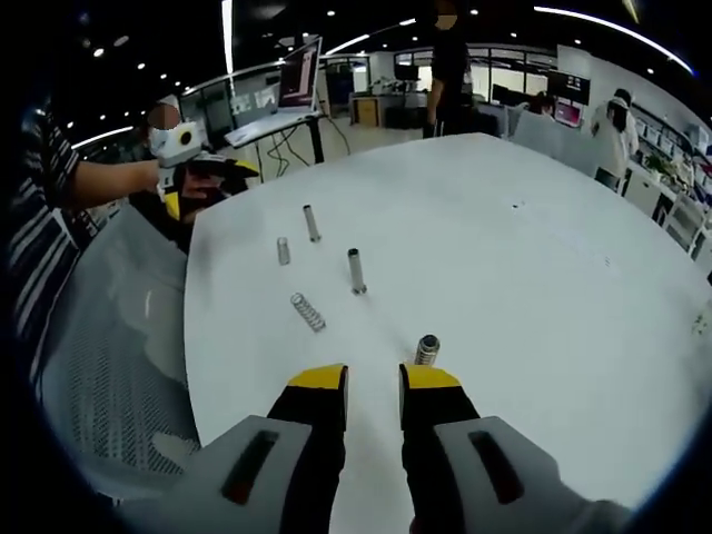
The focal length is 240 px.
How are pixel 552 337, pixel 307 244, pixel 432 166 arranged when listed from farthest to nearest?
pixel 432 166 → pixel 307 244 → pixel 552 337

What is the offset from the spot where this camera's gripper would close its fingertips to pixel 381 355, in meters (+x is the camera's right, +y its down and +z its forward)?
(0.010, 0.025, 0.080)

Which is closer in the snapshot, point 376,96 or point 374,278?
point 374,278

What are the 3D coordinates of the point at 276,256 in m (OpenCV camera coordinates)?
(-0.134, -0.009, 0.334)

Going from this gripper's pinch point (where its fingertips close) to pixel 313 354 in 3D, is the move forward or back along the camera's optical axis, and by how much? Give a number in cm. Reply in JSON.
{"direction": "forward", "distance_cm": 8.6}

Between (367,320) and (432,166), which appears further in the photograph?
(432,166)

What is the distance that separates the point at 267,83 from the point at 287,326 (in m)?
5.85

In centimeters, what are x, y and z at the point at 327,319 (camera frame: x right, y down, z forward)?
(-4.1, 6.1, 24.2)

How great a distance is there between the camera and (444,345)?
8.09 inches

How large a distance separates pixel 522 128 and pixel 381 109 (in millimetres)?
4218

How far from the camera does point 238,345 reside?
22.1 cm

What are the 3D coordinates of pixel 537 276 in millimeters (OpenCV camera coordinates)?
(228, 19, 252)

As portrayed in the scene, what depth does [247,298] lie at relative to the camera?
27.3 centimetres

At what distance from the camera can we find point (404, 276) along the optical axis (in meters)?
0.28

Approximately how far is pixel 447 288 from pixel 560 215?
350 mm

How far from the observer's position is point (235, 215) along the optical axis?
46.1 centimetres

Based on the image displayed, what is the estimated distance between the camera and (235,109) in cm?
387.2

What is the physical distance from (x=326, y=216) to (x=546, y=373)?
1.293 ft

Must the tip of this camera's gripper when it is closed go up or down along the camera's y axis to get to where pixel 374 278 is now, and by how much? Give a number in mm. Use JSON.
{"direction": "up", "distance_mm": 42}

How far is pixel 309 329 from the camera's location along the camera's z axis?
234 mm

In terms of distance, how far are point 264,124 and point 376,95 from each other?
472.1cm

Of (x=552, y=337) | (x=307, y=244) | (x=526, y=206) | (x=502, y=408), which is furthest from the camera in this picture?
(x=526, y=206)

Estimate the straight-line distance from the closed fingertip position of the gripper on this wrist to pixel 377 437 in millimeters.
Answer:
80

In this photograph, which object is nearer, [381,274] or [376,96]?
[381,274]

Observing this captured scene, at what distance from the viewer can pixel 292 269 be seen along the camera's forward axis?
1.009ft

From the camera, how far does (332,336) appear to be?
226 millimetres

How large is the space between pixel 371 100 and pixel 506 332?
5247 mm
